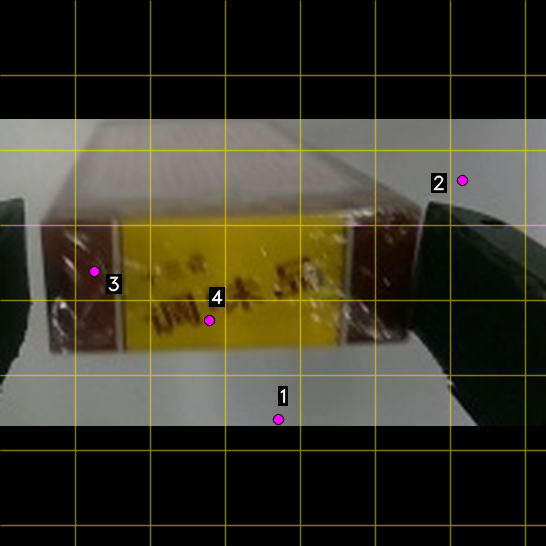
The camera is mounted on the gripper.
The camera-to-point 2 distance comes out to 23 centimetres.
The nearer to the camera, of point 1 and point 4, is point 4.
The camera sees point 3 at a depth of 9 centimetres.
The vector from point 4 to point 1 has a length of 16 centimetres.
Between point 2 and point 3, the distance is 17 centimetres.
